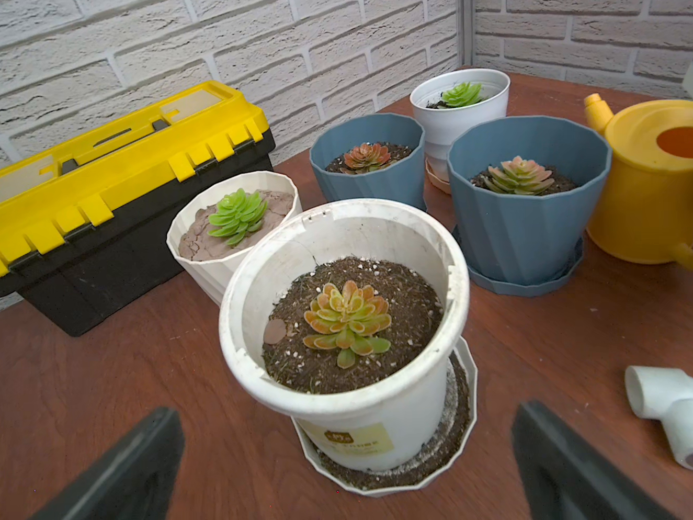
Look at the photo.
What's the straight-line gap from fingertip to the yellow watering can at (673, 139)?
About 14.4 inches straight-line.
What's the straight-line gap from fingertip to the white pipe elbow at (666, 394)?
About 10.7 inches straight-line.
What's the straight-line gap from fingertip to the succulent at (349, 316)?
About 5.8 inches straight-line.
What's the straight-line gap from fingertip to the blue pot at (520, 235)?
About 10.4 inches straight-line.
